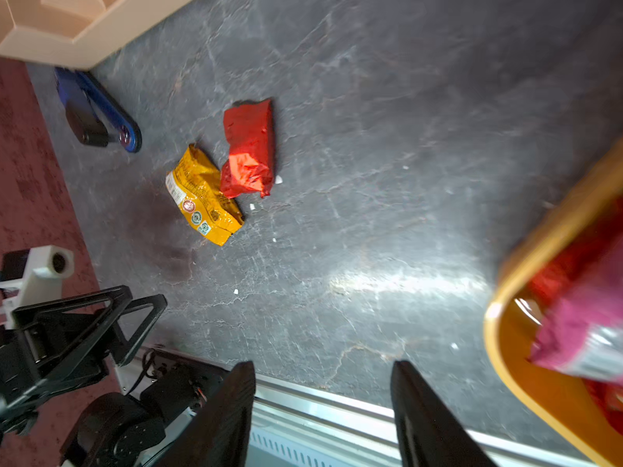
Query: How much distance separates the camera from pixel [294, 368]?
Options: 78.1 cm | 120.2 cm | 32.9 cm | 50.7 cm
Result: 32.9 cm
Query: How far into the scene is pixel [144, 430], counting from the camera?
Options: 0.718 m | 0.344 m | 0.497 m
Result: 0.344 m
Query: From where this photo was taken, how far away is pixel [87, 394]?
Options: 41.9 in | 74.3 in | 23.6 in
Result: 23.6 in
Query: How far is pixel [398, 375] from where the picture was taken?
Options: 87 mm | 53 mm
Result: 87 mm
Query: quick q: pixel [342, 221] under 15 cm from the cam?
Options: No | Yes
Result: No
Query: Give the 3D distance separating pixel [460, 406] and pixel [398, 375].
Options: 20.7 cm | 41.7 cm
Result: 20.7 cm
